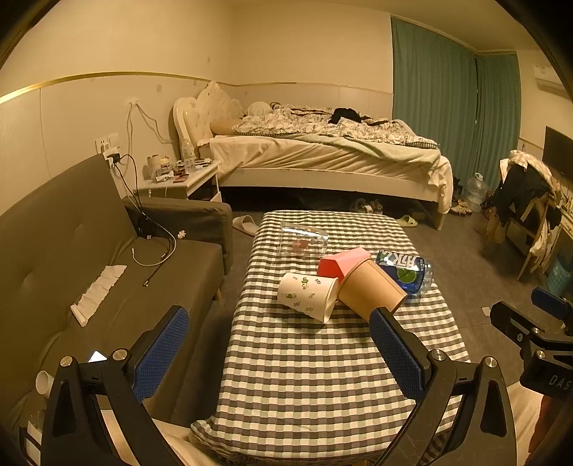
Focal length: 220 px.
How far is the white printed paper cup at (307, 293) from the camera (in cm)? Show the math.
Physical span ~ 5.7 cm
Endpoints: (301, 312), (313, 275)
Span in the image = sqrt((313 - 301)**2 + (312 - 275)**2) = 39 px
Depth = focal length * physical span / span in the image = 220 * 5.7 / 39 = 32.2 cm
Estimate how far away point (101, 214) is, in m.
0.711
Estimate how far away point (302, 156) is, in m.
1.410
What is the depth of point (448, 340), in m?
0.269
